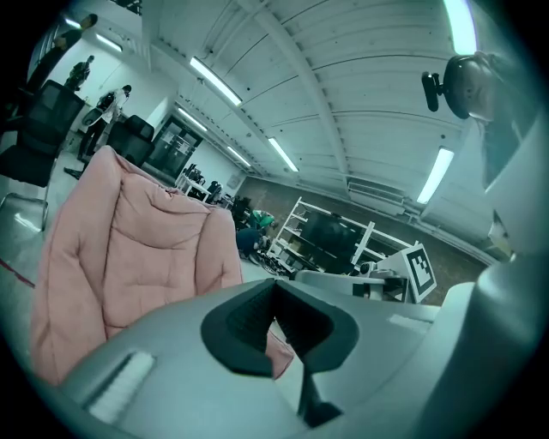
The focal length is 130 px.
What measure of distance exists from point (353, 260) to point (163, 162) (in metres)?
6.666

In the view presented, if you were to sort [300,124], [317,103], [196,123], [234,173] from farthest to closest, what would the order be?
1. [234,173]
2. [196,123]
3. [300,124]
4. [317,103]

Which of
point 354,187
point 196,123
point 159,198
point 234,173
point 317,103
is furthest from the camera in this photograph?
point 234,173

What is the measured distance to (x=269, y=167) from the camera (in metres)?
4.645

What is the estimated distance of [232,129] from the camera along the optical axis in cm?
367.7

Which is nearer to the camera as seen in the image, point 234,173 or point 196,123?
point 196,123

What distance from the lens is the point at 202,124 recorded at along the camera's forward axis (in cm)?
351.4

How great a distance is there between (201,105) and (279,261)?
525.8 centimetres

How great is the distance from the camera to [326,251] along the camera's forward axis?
9.054 ft

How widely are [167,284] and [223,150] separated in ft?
17.030

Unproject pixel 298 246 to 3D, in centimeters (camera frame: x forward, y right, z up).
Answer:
(333.1, 62.7, -74.8)

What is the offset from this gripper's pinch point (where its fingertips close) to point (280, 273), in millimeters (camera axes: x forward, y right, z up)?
(2795, 128, -1242)

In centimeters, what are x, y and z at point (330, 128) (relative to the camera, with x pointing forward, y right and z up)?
(182.5, 95.1, 152.4)

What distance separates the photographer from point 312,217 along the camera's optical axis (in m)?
3.271

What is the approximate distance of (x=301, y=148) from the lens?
3080 millimetres

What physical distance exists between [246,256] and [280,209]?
7.341 feet

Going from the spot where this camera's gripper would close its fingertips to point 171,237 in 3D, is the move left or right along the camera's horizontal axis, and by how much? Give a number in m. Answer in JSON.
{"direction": "left", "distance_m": 0.407}

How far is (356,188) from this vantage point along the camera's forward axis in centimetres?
286.9

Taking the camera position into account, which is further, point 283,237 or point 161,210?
point 283,237

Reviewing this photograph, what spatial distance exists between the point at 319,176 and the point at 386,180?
74.11 inches

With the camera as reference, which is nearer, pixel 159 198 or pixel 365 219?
pixel 159 198

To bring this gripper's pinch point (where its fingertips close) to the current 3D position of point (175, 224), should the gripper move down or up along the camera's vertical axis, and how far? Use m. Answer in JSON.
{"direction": "up", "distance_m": 0.030}

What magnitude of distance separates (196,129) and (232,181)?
8.182 ft

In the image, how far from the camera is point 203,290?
0.464 meters

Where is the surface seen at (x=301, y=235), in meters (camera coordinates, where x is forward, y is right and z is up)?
(3.245, 0.695, -0.440)

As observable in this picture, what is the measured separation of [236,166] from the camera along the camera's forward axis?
16.092ft

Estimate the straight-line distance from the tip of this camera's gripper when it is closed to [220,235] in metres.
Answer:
0.531
